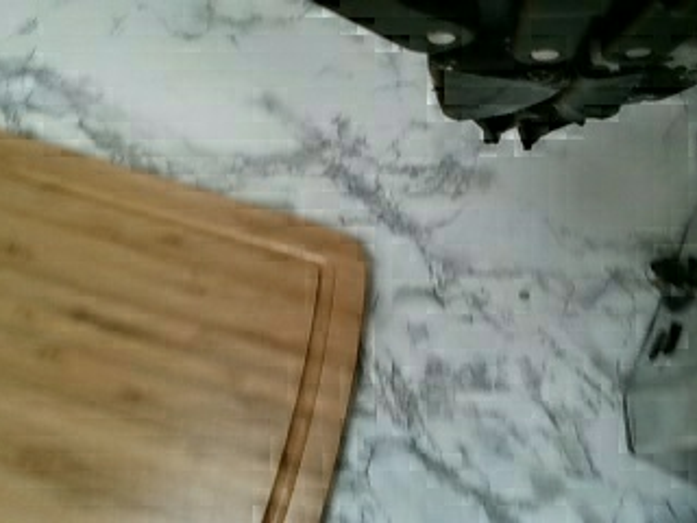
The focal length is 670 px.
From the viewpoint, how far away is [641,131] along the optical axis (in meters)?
0.406

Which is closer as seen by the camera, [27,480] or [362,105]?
[27,480]

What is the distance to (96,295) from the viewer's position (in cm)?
36.2

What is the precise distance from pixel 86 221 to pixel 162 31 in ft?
0.465

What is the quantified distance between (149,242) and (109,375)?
0.236 feet

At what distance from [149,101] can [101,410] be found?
0.618 ft

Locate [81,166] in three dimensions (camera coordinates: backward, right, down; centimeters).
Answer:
(-38.6, -14.8, -5.3)

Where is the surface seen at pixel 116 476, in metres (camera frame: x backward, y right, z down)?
(-0.333, -0.111, 0.103)

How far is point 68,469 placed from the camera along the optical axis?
1.098 feet

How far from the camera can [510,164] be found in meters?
0.403

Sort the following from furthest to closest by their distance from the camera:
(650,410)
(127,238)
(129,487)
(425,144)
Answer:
1. (425,144)
2. (127,238)
3. (129,487)
4. (650,410)

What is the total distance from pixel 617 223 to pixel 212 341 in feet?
0.789

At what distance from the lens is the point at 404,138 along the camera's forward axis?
410 mm

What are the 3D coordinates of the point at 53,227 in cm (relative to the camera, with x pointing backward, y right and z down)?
(-37.4, -15.8, -1.8)

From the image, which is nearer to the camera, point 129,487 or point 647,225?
point 129,487

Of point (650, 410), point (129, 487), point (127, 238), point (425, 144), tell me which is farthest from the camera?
point (425, 144)

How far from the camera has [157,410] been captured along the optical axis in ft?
1.124

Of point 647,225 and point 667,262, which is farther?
point 647,225

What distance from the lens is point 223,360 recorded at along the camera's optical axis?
1.148 feet

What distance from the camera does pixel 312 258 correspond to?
36.7cm

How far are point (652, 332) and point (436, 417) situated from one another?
4.68 inches

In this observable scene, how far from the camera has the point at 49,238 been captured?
37.2 cm

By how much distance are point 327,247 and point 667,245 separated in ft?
0.652
